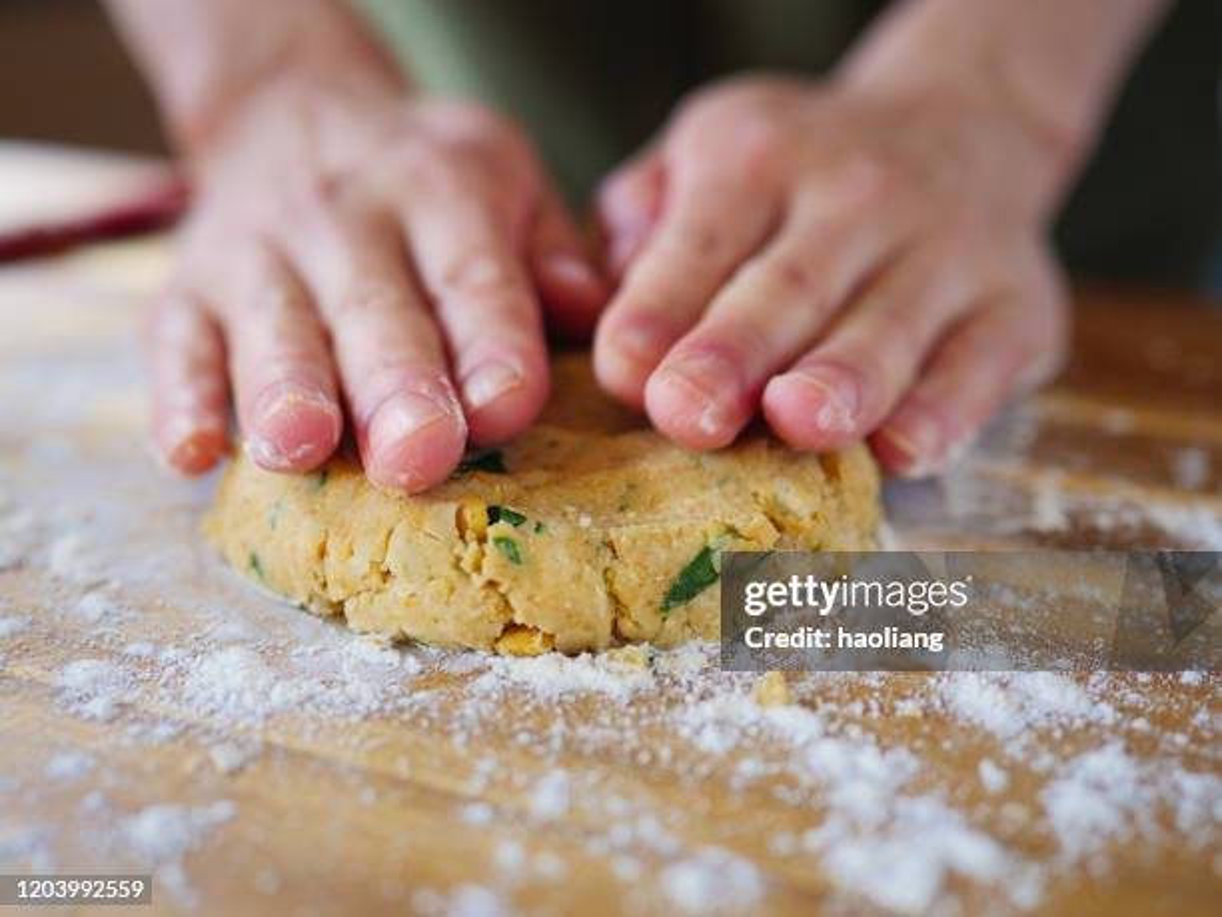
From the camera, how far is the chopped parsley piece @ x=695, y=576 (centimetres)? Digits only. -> 35.8
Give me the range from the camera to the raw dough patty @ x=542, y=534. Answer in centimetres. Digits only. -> 35.5
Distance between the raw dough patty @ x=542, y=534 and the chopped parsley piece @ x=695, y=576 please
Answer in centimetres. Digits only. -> 3.0
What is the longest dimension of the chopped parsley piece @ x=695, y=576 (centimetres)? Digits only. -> 1.8
